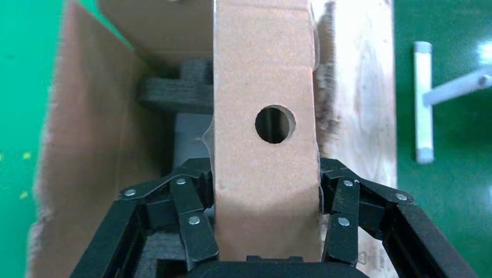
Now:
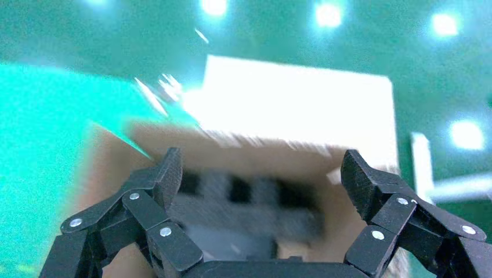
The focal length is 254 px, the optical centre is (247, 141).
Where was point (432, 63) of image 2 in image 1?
out of view
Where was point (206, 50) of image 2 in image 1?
out of view
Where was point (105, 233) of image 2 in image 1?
on the gripper
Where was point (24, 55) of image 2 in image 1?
out of view
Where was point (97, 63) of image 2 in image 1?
out of view
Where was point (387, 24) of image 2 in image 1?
out of view
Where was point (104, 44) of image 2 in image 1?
out of view
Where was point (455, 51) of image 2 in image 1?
out of view
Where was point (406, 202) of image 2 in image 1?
on the gripper
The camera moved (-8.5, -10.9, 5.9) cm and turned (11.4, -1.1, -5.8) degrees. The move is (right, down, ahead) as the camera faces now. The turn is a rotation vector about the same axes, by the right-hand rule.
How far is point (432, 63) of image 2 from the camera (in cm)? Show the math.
In image 1: out of view, so can't triangulate
Depth by eye ≈ 50.9 cm
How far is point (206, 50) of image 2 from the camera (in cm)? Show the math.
In image 1: out of view, so can't triangulate
Depth by eye ≈ 52.2 cm
